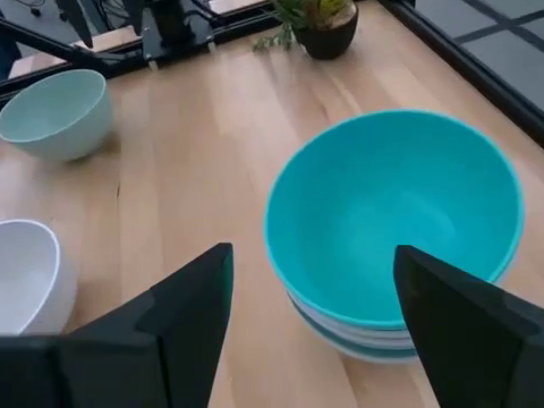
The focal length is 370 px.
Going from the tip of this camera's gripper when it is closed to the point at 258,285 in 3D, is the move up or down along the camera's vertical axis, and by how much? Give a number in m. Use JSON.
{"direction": "down", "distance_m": 0.061}

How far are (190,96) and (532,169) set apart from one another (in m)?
0.470

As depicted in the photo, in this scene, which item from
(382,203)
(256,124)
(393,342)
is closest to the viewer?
(393,342)

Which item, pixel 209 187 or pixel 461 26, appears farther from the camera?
pixel 461 26

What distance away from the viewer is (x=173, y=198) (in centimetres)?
44.9

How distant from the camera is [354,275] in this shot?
260mm

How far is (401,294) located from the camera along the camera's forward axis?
10.1cm

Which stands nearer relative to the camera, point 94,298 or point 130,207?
point 94,298

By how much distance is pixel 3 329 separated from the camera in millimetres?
358

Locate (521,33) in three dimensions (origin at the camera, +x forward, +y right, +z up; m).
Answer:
(1.970, 1.396, 0.952)

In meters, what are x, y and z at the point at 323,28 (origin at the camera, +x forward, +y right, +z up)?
(0.519, 0.074, 0.252)

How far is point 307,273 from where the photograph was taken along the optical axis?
249 millimetres

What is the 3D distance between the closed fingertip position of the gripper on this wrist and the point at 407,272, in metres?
0.026

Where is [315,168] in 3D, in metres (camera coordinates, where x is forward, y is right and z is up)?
(0.268, 0.032, 0.026)

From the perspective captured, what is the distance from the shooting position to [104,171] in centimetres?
50.7

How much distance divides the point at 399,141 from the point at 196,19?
54.9 cm

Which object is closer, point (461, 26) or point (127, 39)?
point (127, 39)

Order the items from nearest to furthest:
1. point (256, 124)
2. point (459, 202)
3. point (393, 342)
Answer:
point (393, 342)
point (459, 202)
point (256, 124)

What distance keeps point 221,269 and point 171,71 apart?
0.623m

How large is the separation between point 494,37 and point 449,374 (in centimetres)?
246.1

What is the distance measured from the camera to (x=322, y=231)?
0.272 meters

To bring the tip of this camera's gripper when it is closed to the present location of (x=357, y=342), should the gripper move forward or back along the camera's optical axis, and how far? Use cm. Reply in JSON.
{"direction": "forward", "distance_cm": 9.8}

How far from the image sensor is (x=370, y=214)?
0.280 meters

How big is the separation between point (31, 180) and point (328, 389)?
1.607ft

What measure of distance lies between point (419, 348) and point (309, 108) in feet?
1.467

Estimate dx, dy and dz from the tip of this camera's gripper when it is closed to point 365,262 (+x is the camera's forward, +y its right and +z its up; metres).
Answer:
(0.158, 0.055, -0.025)

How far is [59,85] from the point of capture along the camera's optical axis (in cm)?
54.1
